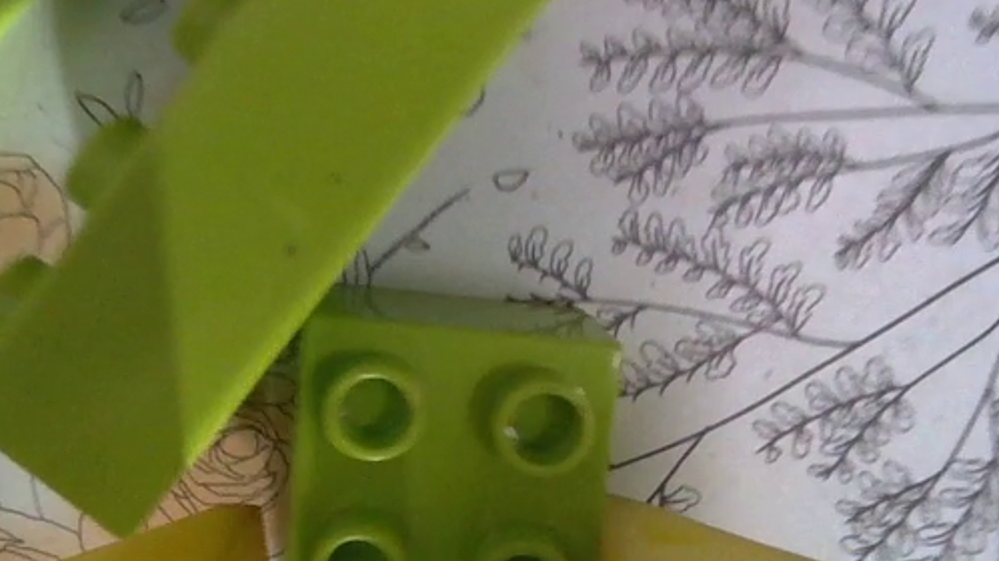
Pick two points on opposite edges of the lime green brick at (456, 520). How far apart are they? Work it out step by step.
Real size ≈ 3.1 cm
Edge pixels: (289, 506), (600, 532)
Size in pixels = √((600 − 289)² + (532 − 506)²) = 312 px
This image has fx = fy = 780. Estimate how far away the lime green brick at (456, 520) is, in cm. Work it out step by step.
Distance from the camera = focal length × real size ÷ size in pixels = 780 × 3.1 ÷ 312 = 7.8 cm
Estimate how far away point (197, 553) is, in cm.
7.7
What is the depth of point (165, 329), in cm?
6.3
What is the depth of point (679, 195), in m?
0.09
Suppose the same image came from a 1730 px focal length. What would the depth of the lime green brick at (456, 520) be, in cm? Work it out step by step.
Distance from the camera = focal length × real size ÷ size in pixels = 1730 × 3.1 ÷ 312 = 17.2 cm
